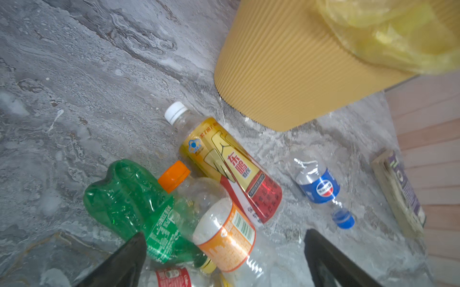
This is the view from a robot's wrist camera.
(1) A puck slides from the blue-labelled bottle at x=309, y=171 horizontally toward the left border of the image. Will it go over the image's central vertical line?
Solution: yes
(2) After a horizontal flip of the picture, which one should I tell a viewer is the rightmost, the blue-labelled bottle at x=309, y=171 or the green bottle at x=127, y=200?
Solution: the green bottle
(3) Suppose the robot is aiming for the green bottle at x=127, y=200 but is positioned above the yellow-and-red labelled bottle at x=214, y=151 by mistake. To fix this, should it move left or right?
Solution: left
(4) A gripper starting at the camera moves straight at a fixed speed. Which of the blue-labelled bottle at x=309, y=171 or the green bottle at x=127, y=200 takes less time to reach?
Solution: the green bottle
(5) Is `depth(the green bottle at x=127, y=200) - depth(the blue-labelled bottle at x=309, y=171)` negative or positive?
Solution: negative
